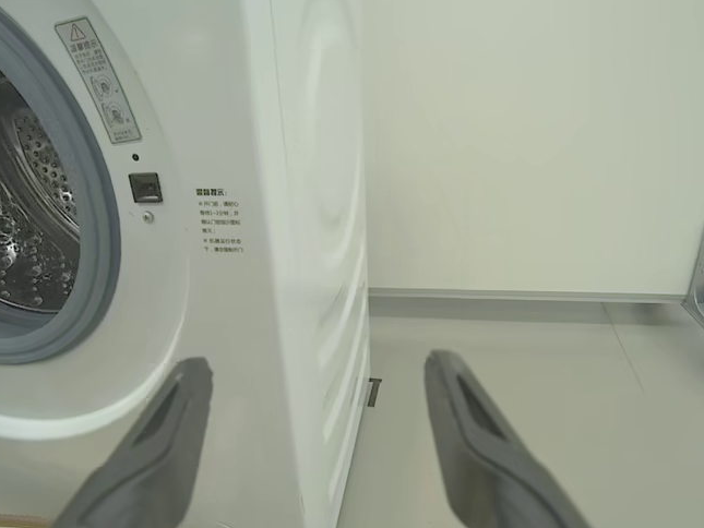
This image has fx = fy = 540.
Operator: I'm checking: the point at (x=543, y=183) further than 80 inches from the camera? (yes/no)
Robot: No.
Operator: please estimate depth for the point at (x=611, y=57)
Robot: 90.3 centimeters.
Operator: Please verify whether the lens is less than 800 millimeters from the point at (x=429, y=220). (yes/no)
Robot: No.
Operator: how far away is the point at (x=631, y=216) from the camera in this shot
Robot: 100.5 centimeters.
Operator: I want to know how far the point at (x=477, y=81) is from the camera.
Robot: 93.5 centimeters.
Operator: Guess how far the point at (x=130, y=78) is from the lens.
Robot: 36.1 centimeters.
